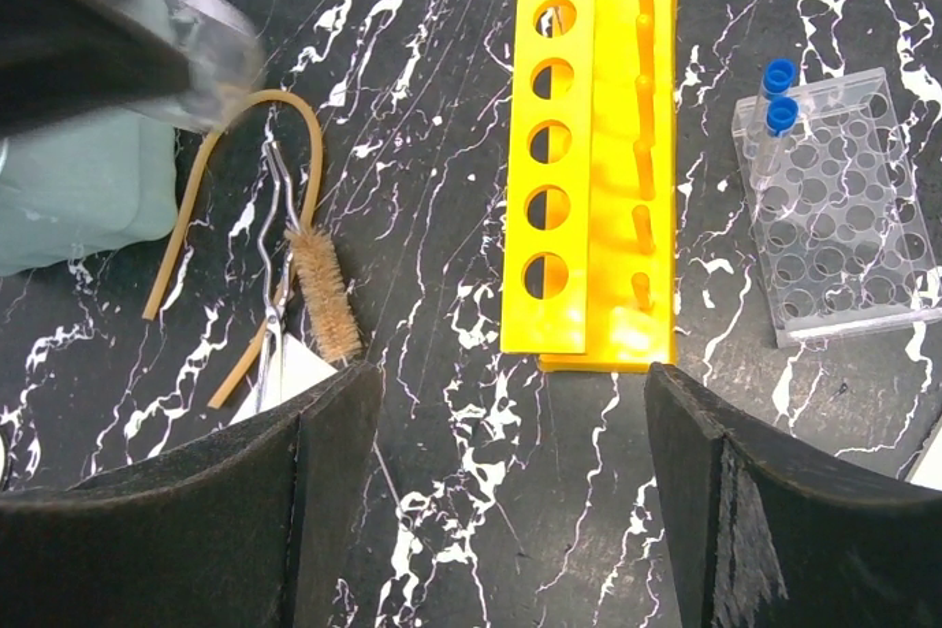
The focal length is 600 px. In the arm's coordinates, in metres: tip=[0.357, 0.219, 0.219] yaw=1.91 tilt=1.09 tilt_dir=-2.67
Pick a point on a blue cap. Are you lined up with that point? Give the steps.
Blue cap: pixel (782, 108)
Going straight down, the gripper lands at: (609, 402)
Offset right in the picture ≈ 0.092 m
Offset up in the picture ≈ 0.126 m
Picture right, in the arm's axes = (cos(yaw), sin(yaw)) = (cos(1.91), sin(1.91)) = (-0.333, 0.943)
Picture up, in the arm's axes = (-sin(yaw), cos(yaw)) = (-0.943, -0.333)
Move = offset right × picture right + offset up × picture up = 0.092 × (-0.333, 0.943) + 0.126 × (-0.943, -0.333) = (-0.149, 0.045) m
New position = tip + move = (0.357, 0.219) + (-0.149, 0.045) = (0.208, 0.264) m
Length of the move = √((-0.149)² + 0.045²) = 0.156 m
Lined up (within 0.02 m)? 0.156 ≥ 0.02, so no
